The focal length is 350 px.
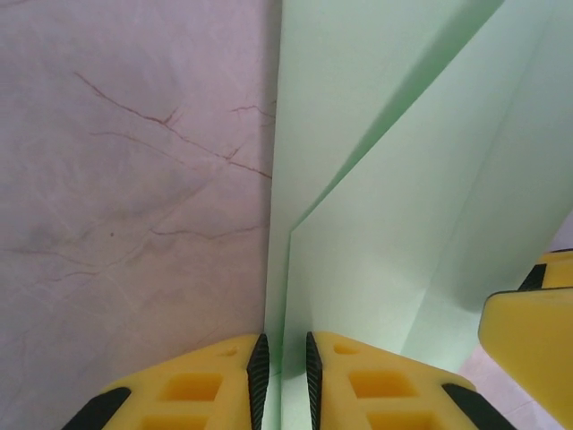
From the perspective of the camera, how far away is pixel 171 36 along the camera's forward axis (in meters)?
0.064

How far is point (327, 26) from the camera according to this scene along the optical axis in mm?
75

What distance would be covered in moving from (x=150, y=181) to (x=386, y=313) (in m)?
0.077

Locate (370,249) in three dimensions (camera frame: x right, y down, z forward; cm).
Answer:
(2.4, 0.9, 9.5)

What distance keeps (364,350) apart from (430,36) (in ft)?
0.251

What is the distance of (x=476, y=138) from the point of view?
0.103 meters

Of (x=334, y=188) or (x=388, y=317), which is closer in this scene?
(x=334, y=188)

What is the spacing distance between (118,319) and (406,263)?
78mm

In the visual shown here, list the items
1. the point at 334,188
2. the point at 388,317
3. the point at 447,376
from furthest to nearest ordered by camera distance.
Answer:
the point at 388,317, the point at 334,188, the point at 447,376

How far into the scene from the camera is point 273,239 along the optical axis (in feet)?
0.277

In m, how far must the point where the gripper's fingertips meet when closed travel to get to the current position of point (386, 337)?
0.036

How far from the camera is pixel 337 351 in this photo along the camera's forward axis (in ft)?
0.254

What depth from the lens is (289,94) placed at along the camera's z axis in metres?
0.076

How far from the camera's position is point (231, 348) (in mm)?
79

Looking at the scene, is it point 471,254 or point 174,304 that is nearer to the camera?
point 174,304

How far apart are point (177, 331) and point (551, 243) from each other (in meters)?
0.155

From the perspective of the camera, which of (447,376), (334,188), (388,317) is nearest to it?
(447,376)

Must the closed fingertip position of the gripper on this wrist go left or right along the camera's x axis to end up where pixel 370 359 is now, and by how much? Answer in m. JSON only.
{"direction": "right", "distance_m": 0.017}

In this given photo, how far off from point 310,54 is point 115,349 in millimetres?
76

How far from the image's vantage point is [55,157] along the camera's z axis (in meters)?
0.061

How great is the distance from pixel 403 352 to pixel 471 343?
0.116 feet

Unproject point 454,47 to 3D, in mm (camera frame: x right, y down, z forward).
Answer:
(45, -44, 90)

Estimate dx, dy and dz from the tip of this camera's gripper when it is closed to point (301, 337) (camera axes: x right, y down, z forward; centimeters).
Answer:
(0.4, -0.3, 0.1)

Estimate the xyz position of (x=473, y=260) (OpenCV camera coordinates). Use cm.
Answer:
(6.4, 1.5, 11.6)

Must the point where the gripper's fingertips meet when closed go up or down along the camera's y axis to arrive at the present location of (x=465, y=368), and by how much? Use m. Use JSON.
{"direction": "down", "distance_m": 0.027}

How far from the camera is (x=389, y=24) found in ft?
0.263

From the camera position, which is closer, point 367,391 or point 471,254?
point 367,391
